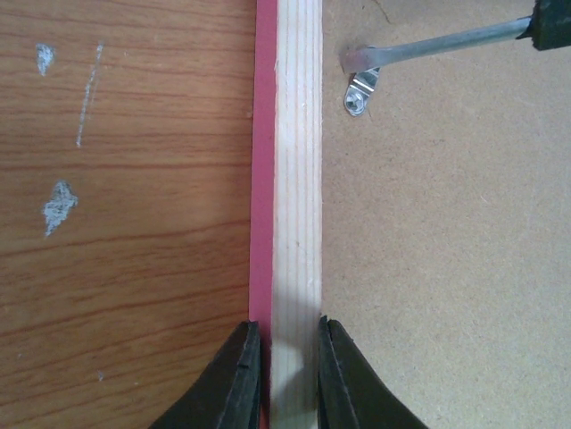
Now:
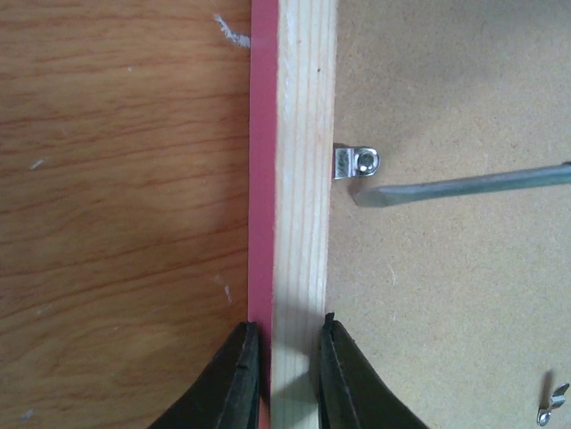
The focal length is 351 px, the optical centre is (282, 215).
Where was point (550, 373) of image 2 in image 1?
out of view
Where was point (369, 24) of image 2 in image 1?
out of view
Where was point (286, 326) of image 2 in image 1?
moved
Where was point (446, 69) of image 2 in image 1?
out of view
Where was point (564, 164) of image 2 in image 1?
out of view
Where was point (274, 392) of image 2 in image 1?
moved
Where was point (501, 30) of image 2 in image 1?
out of view
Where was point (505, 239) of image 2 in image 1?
out of view
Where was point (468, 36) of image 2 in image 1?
out of view
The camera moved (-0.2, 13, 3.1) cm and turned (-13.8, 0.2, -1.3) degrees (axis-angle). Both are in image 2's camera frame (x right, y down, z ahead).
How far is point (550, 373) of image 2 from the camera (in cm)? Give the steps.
Same point in image 1: out of view, so can't triangulate
Depth ≈ 14.3 cm
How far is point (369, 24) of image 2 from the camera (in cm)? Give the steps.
Same point in image 1: out of view, so can't triangulate
Depth ≈ 9.1 cm
